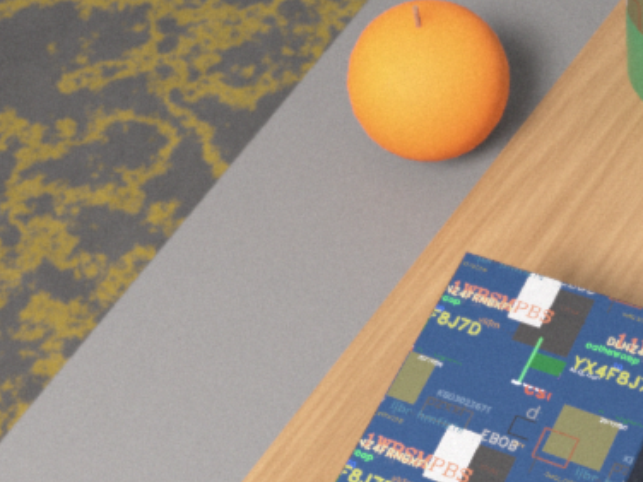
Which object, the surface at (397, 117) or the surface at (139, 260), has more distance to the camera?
the surface at (139, 260)
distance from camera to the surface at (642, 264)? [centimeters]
55.5 centimetres
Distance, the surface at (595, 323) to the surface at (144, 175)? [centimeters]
153.0 centimetres
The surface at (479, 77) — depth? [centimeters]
56.7 centimetres
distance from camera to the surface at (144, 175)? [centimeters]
195.2 centimetres
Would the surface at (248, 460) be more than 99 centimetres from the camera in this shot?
no
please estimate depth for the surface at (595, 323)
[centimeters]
46.3 centimetres
